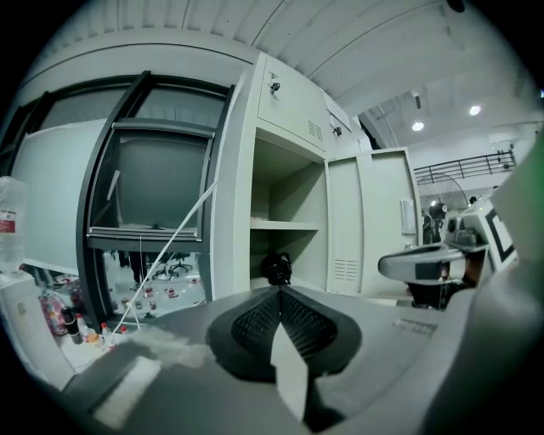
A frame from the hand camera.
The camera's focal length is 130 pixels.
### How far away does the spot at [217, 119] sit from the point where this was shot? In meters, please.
Approximately 0.957 m.

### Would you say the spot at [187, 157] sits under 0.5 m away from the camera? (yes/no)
No.

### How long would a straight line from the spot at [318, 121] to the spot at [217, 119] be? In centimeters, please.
Approximately 106.8 cm.

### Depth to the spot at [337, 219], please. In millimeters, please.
Approximately 353 mm.

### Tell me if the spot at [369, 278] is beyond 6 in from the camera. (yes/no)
Yes.

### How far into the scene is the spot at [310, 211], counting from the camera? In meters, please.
Approximately 0.446 m.

